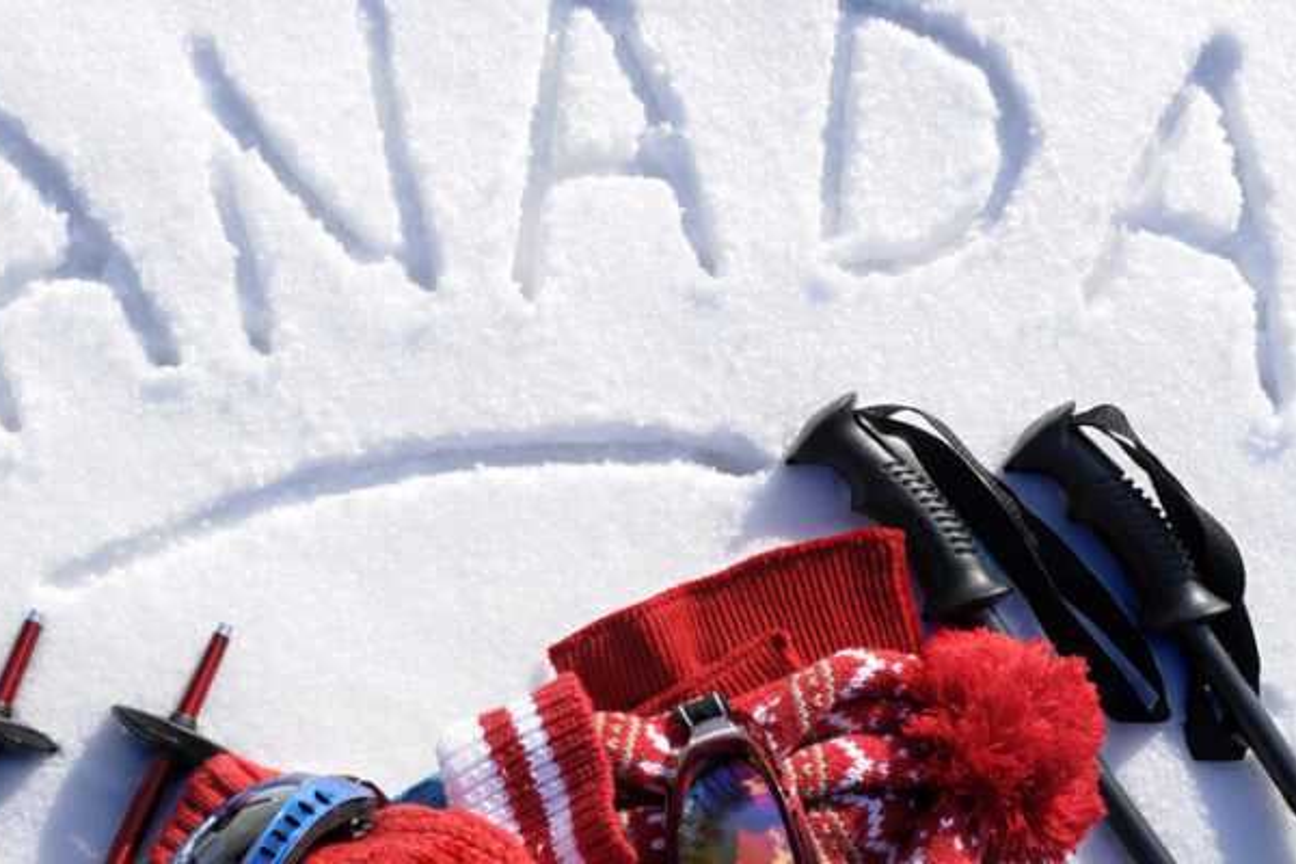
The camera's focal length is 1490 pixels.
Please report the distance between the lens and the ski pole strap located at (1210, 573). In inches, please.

Approx. 32.6 in

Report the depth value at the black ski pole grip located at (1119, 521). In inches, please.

Approx. 32.4 in

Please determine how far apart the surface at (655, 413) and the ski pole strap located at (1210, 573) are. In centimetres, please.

Approx. 31.9 cm

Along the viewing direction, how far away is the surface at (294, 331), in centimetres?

Approx. 84.3 cm

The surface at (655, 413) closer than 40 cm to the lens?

No

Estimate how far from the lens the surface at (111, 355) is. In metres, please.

Approx. 0.836 m

